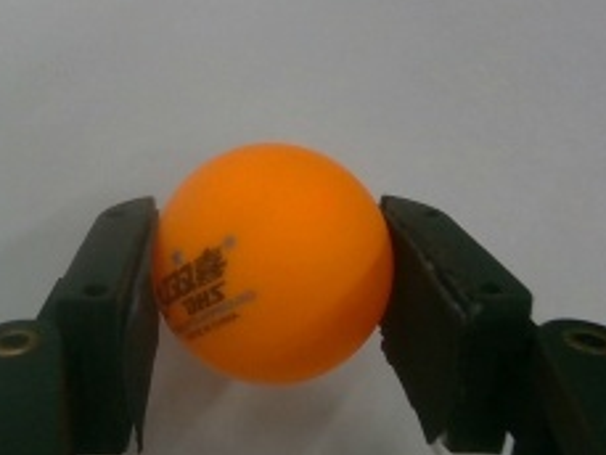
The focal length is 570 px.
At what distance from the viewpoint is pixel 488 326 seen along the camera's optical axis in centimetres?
7.1

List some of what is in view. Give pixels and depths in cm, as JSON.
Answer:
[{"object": "orange ball", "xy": [273, 263], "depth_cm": 6.8}]

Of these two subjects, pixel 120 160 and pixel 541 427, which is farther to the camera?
pixel 120 160

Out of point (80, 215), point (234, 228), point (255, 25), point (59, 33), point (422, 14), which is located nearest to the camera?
point (234, 228)

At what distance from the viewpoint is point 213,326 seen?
71mm

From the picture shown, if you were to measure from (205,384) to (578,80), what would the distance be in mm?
176

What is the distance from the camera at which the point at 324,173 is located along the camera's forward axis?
76mm

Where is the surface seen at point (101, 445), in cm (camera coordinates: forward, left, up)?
(7.0, 2.5, -2.8)

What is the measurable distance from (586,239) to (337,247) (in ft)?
0.426

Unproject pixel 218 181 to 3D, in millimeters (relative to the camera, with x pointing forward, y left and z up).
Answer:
(74, 11, 6)

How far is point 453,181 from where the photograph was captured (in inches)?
6.81

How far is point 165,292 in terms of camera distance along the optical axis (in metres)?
0.078

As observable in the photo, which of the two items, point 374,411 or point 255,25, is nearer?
point 374,411

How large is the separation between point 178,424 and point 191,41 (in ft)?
0.367

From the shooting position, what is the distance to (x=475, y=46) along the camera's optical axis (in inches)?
8.32

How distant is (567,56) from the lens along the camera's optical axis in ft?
0.738

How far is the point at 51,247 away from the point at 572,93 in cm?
18.1

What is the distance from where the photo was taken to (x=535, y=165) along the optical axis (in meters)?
0.188
